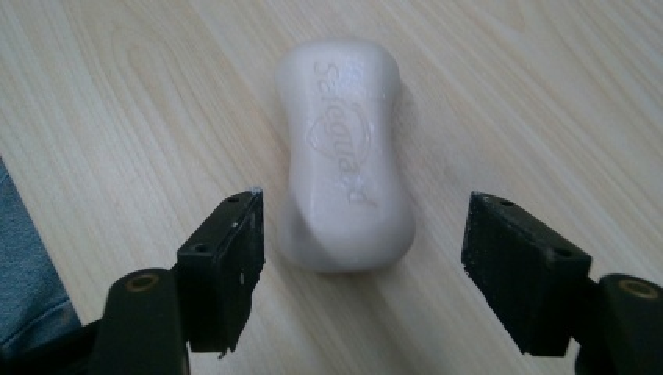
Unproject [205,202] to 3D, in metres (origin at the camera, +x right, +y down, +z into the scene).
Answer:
(-0.054, 0.007, 0.147)

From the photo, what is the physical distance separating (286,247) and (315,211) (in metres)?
0.02

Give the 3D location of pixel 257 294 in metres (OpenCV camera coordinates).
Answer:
(-0.030, 0.044, 0.139)

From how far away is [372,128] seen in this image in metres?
0.12

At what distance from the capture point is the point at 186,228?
0.14 meters

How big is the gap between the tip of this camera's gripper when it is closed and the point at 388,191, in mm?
14

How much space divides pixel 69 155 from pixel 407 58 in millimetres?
160

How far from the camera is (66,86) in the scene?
156 mm

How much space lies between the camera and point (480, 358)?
0.14m

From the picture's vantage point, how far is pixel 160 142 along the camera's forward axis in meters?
0.15

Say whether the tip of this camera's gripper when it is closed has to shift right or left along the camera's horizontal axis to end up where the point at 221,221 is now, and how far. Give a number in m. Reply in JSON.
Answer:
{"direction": "left", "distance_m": 0.034}

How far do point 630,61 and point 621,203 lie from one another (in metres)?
0.07

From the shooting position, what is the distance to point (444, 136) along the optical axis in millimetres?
154

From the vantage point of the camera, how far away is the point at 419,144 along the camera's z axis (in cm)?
15.3

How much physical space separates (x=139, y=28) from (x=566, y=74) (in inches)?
8.11

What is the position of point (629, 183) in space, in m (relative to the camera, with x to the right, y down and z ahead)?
(0.132, -0.002, 0.149)

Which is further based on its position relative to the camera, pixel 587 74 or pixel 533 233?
pixel 587 74

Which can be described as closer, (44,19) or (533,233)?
(533,233)

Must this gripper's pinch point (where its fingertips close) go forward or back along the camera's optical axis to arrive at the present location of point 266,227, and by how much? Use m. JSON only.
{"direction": "forward", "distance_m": 0.033}

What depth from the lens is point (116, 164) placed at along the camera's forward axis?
149 millimetres

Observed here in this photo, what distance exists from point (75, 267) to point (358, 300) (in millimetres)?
118

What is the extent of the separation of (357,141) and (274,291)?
70 mm

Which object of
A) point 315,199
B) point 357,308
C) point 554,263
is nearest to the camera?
point 554,263

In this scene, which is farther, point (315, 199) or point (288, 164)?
point (288, 164)

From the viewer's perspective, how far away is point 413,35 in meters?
0.16

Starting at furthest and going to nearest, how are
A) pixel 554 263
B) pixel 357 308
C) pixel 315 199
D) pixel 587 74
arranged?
pixel 587 74, pixel 357 308, pixel 315 199, pixel 554 263

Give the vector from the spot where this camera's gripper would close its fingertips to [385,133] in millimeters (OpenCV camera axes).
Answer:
(11, -26, 13)
